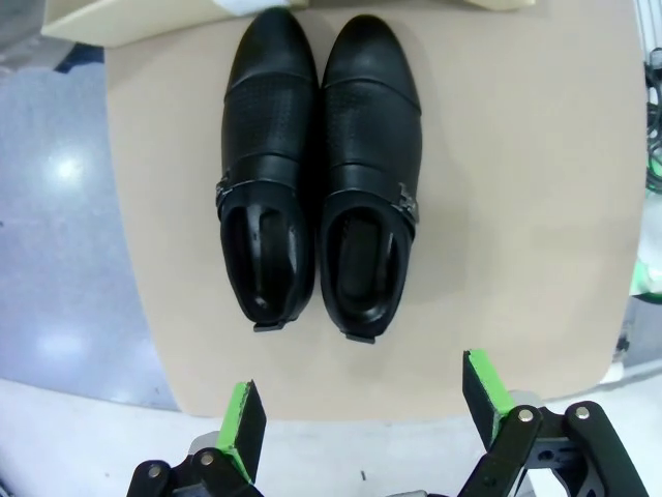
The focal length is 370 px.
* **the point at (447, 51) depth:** 30 centimeters
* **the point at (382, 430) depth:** 174 centimeters
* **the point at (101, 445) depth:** 151 centimeters
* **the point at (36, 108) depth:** 109 centimeters
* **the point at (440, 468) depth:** 158 centimeters
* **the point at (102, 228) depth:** 127 centimeters
